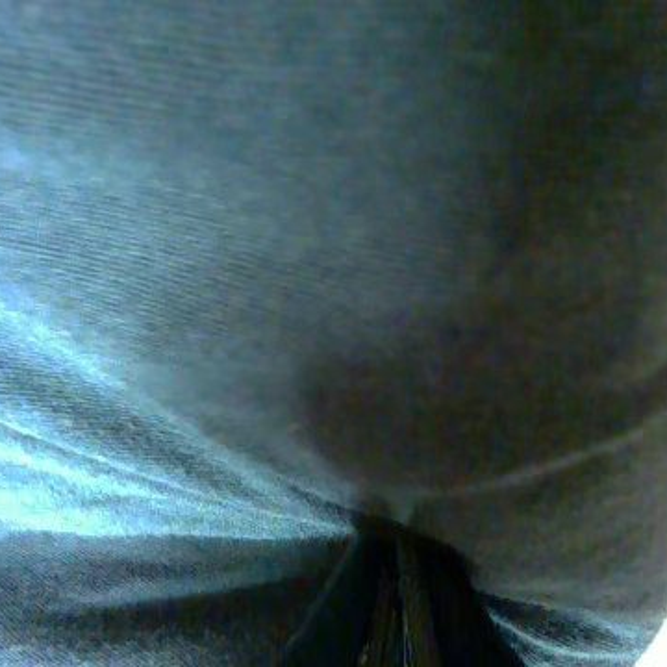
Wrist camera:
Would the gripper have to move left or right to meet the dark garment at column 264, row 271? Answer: For the dark garment at column 264, row 271, it's left.
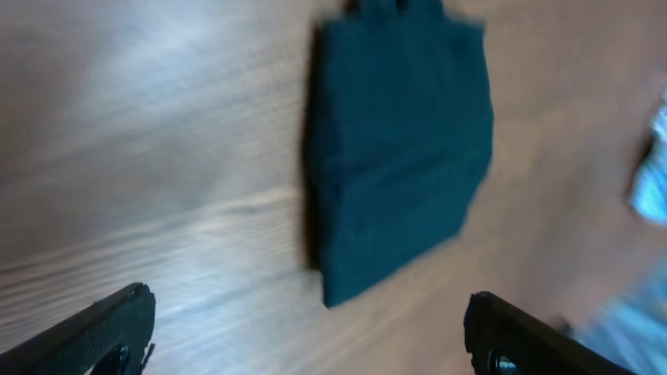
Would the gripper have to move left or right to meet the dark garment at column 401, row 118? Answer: For the dark garment at column 401, row 118, it's right.
